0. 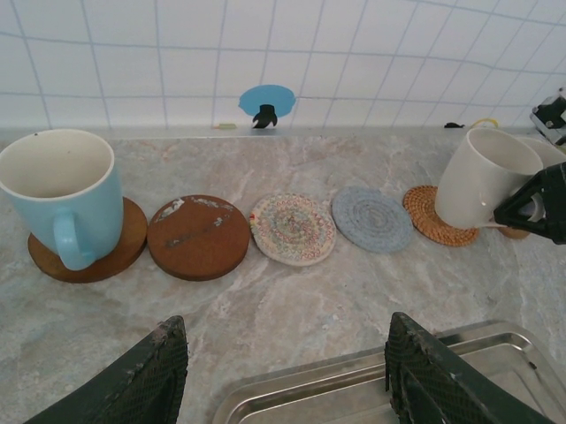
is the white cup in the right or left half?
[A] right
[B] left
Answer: A
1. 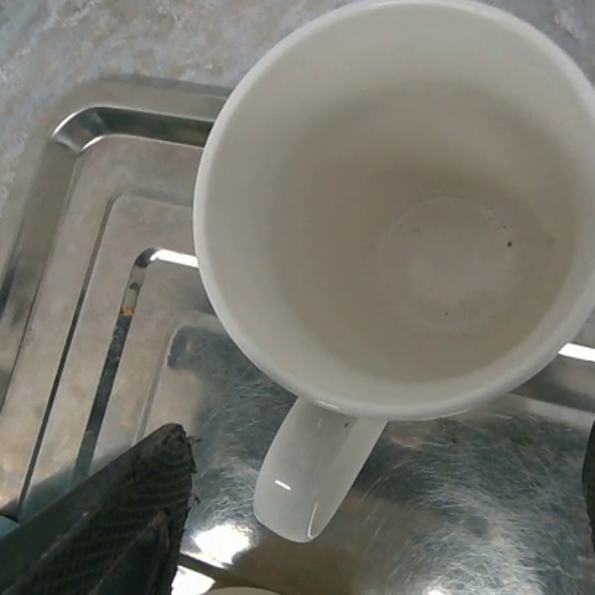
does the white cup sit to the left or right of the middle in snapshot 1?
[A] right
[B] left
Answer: A
